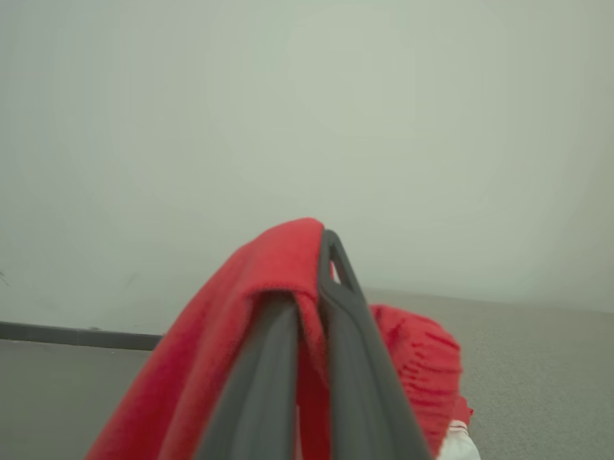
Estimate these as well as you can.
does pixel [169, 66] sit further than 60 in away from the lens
No.
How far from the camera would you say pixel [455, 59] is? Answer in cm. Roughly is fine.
The camera is 70 cm from pixel [455, 59].
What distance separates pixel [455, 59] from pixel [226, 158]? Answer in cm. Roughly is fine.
I get 50 cm.
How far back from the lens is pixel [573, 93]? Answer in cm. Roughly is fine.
Around 75 cm.
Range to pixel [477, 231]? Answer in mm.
Its depth is about 842 mm.
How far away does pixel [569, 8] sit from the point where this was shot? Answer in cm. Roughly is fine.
It's 69 cm away.
